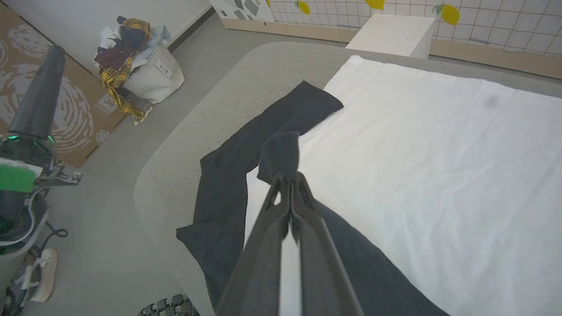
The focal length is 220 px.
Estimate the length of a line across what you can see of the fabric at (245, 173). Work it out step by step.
True size: about 31.9 cm
Endpoints: (194, 255), (304, 81)
Apparent size = sqrt((304 - 194)^2 + (255 - 81)^2) = 206 px
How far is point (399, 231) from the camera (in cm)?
21.0
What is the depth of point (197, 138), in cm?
41.6
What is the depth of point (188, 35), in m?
1.75
